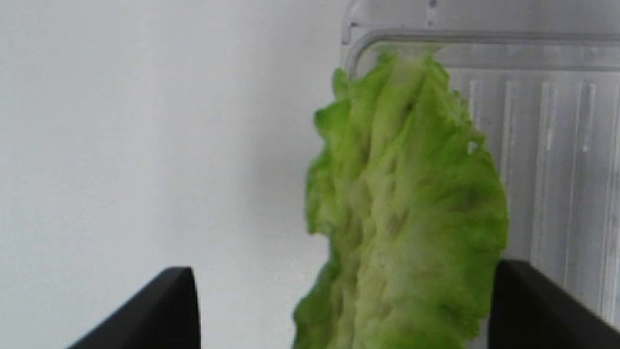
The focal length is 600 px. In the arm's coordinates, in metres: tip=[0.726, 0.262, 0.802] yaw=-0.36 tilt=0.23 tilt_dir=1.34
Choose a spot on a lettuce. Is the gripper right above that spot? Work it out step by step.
Lettuce: at (435, 184)
Spot straight below the gripper: (344, 218)
Error right in the picture ≈ 0.019 m
Error up in the picture ≈ 0.024 m
Picture right, in the arm's axes = (cos(yaw), sin(yaw)) = (cos(-0.36), sin(-0.36)) = (0.936, -0.352)
Picture up, in the arm's axes = (-sin(yaw), cos(yaw)) = (0.352, 0.936)
Move = error right × picture right + error up × picture up = 0.019 × (0.936, -0.352) + 0.024 × (0.352, 0.936) = (0.026, 0.016) m
New position = tip + move = (0.726, 0.262) + (0.026, 0.016) = (0.752, 0.278) m
Distance to move = √(0.026² + 0.016²) = 0.031 m
Lined up (within 0.02 m)? 0.031 ≥ 0.02, so no
